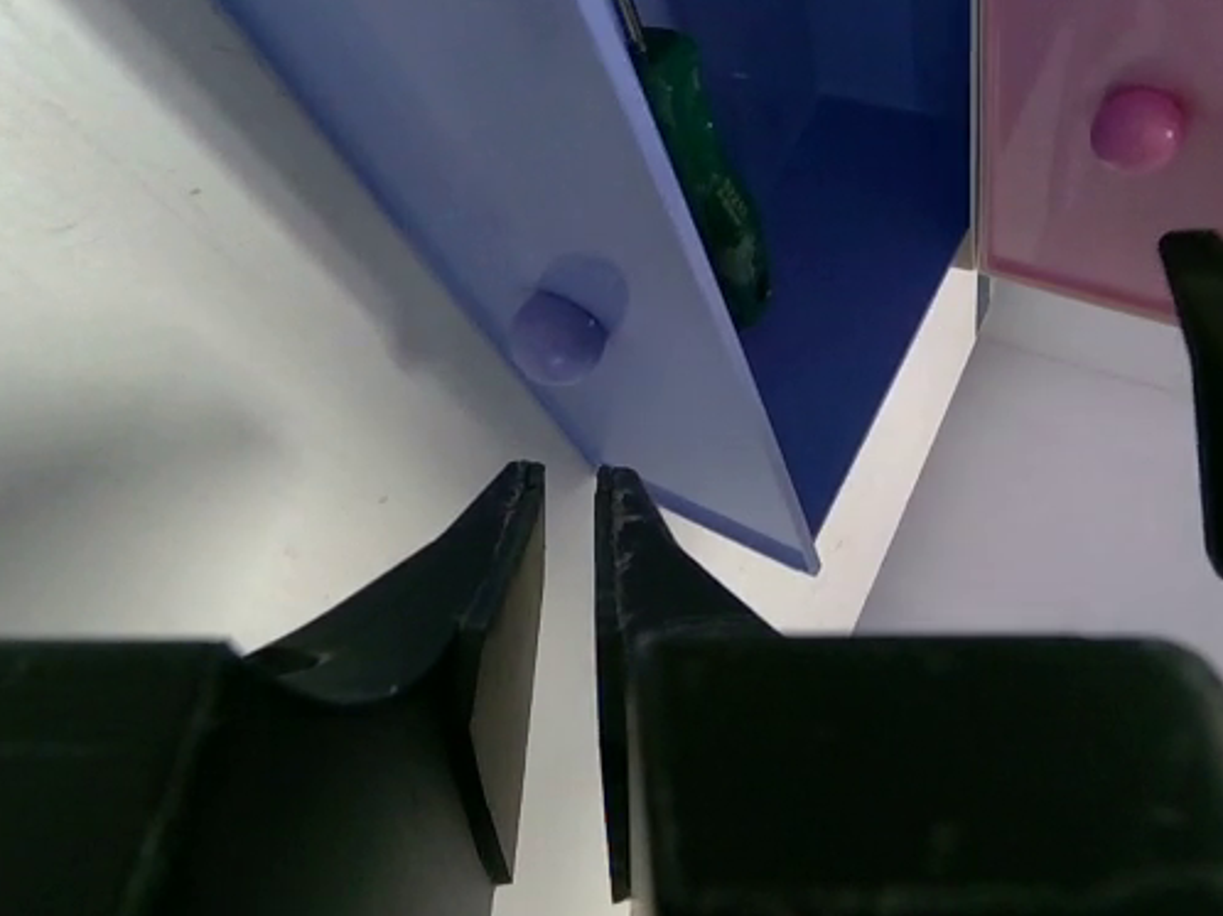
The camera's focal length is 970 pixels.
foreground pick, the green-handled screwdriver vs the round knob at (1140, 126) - The round knob.
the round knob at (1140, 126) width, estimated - 2 centimetres.
